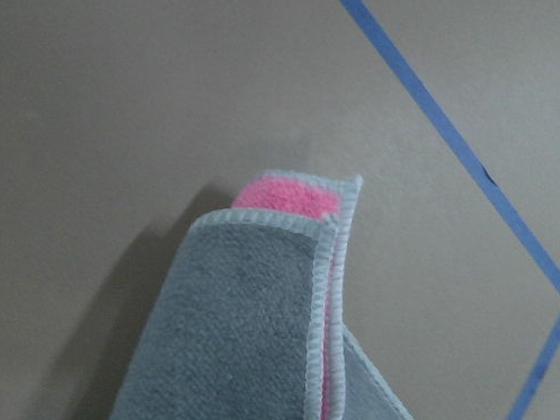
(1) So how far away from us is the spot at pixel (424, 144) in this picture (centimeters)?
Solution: It's about 25.3 centimeters away.
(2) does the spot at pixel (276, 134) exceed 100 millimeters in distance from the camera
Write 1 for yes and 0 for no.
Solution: 1
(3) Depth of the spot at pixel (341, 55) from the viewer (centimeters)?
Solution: Maybe 23.4 centimeters.
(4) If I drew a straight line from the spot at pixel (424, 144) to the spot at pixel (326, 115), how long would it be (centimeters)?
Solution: 5.6 centimeters
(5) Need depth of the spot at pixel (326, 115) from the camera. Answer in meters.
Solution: Close to 0.228 meters.
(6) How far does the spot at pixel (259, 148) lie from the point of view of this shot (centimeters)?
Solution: The depth is 21.2 centimeters.
